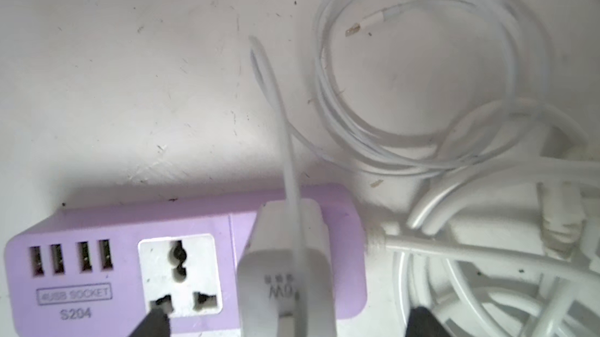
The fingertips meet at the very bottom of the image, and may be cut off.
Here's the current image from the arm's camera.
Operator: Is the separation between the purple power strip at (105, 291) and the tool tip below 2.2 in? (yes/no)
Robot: No
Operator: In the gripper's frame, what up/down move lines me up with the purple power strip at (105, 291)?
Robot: 1.9 in down
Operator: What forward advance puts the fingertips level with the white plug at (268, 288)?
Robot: 0.5 in
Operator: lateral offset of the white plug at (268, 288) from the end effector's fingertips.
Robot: 0.2 in left
